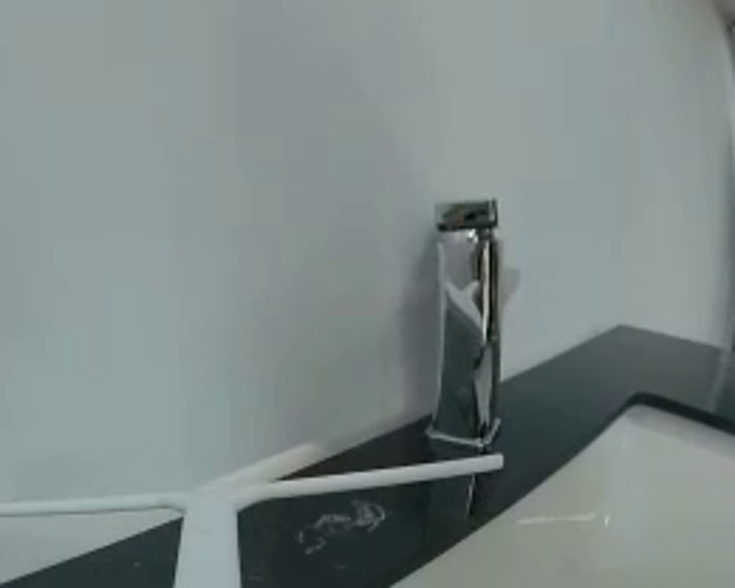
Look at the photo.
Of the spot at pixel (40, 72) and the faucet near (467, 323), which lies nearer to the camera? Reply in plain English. That's the spot at pixel (40, 72).
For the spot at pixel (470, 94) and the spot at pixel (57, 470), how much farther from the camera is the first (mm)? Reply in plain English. Looks like 240 millimetres.
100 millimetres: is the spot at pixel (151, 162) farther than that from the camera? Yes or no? Yes.
